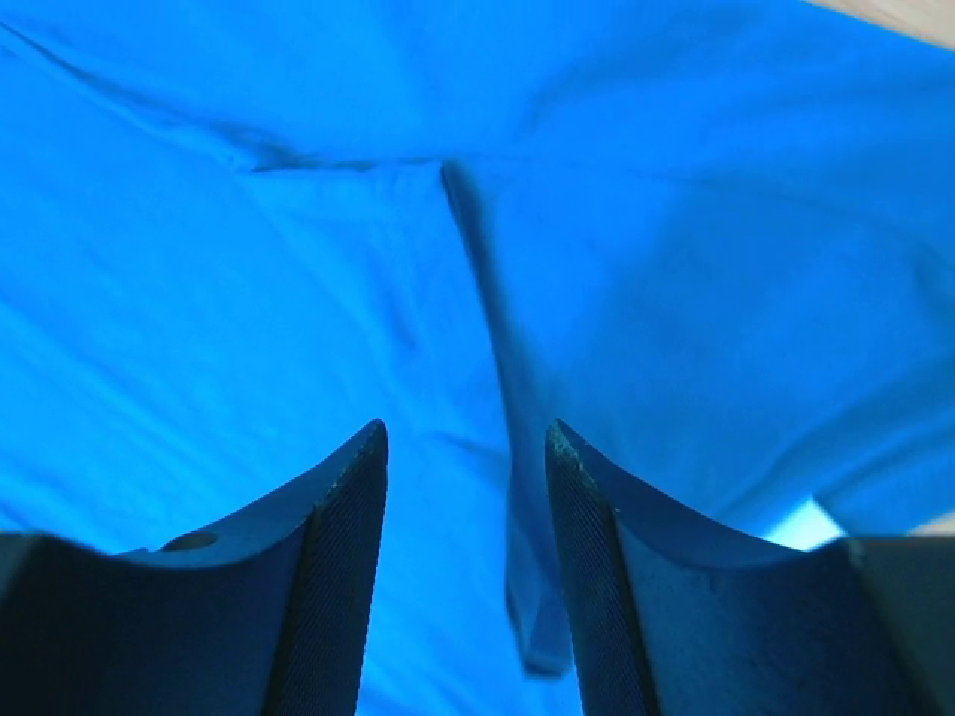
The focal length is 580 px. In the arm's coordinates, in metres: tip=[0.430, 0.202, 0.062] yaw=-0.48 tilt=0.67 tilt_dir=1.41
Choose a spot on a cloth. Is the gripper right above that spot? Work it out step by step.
Cloth: pixel (223, 299)
Spot straight below the gripper: (498, 389)
Error right in the image ≈ -0.102 m
Error up in the image ≈ 0.026 m
Image right, in the arm's axes = (cos(yaw), sin(yaw)) = (cos(-0.48), sin(-0.48)) = (0.887, -0.462)
Image up, in the arm's axes = (-sin(yaw), cos(yaw)) = (0.462, 0.887)
Move = error right × image right + error up × image up = -0.102 × (0.887, -0.462) + 0.026 × (0.462, 0.887) = (-0.078, 0.070) m
Goal = tip + move = (0.430, 0.202) + (-0.078, 0.070) = (0.352, 0.272) m
Distance to move = √((-0.078)² + 0.070²) = 0.105 m
Lined up (within 0.02 m)? 0.105 ≥ 0.02, so no
